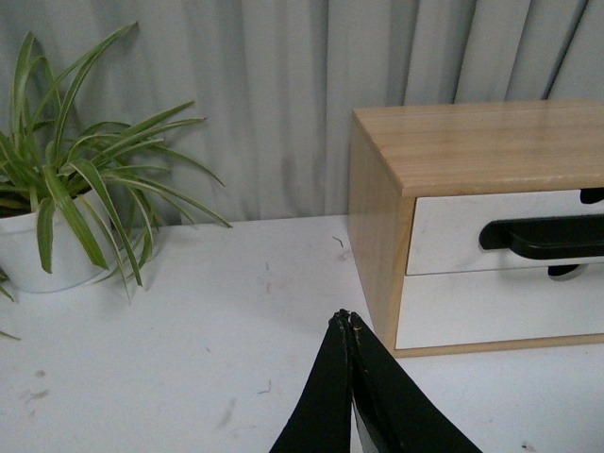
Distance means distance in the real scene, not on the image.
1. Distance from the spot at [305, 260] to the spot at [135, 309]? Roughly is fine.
roughly 0.24 meters
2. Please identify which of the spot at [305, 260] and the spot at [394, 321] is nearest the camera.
the spot at [394, 321]
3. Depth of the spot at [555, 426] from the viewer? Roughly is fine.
roughly 0.34 meters
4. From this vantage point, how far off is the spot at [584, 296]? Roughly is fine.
roughly 0.37 meters
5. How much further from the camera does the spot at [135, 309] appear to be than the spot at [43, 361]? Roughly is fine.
roughly 0.07 meters
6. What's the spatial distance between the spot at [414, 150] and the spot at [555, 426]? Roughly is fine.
roughly 0.28 meters
